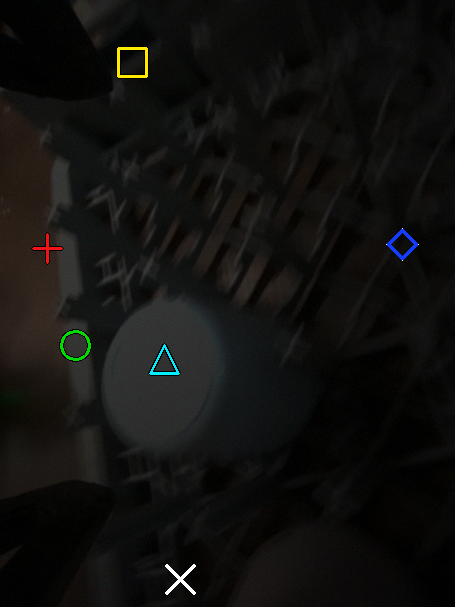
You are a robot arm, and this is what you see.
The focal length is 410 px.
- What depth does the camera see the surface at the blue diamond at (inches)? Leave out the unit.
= 8.4
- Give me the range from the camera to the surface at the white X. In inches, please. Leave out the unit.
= 9.1
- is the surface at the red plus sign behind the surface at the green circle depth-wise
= yes
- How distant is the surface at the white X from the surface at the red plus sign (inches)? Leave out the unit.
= 10.6
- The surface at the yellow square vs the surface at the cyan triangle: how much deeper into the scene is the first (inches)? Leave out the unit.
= 4.2
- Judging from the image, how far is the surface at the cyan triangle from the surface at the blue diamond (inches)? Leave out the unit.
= 5.5
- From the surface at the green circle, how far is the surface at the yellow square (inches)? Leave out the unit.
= 7.4
